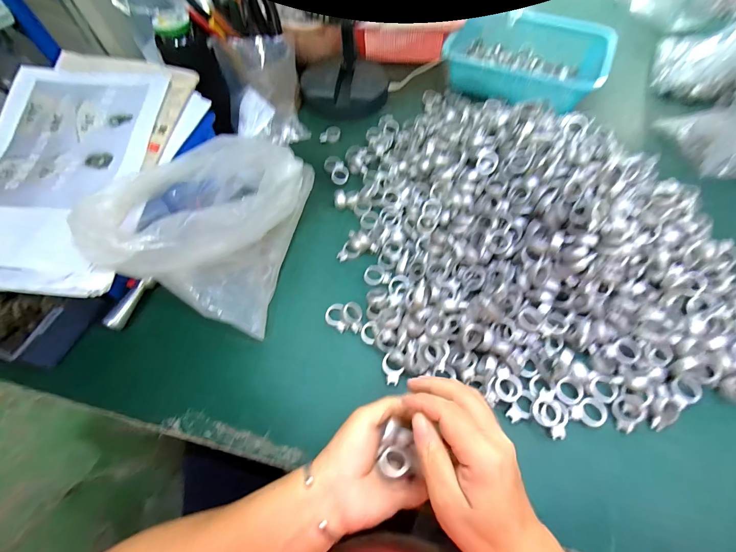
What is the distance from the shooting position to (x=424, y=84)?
2.035ft

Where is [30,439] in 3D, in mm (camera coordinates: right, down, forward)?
(-1084, 525, 1058)

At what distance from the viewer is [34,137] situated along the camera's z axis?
0.416 meters

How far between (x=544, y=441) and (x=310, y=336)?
27.1 centimetres

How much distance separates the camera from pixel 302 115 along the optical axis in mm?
589

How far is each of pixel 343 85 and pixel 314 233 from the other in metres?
0.340

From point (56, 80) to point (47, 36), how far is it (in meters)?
1.481

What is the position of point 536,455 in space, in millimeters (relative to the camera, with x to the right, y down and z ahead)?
(167, 178, 327)

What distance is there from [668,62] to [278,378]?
899 mm

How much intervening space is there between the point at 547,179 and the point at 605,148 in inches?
3.11

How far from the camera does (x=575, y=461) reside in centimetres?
32.1

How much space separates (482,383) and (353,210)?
287 mm

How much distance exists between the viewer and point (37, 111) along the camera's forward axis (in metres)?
0.431

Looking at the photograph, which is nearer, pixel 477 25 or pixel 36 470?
pixel 477 25

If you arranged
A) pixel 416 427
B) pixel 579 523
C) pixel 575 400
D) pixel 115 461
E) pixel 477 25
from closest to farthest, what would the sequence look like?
pixel 416 427
pixel 579 523
pixel 575 400
pixel 477 25
pixel 115 461

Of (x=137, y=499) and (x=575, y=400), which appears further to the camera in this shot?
(x=137, y=499)

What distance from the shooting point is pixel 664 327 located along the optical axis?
1.189ft

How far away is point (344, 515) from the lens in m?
0.251

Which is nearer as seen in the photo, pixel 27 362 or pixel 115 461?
pixel 27 362

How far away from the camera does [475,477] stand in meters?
0.214

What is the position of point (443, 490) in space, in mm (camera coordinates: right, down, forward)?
(50, 143, 219)

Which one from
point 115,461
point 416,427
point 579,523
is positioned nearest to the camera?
point 416,427

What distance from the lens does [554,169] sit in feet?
1.345
